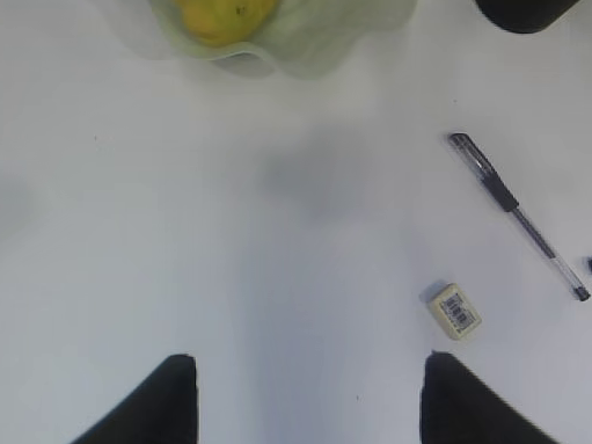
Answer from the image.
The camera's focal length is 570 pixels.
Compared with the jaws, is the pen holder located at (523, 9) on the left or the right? Pretty sure it's right.
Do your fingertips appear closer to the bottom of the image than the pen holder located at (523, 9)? Yes.
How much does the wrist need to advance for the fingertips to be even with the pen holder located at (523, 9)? Roughly 343 mm.
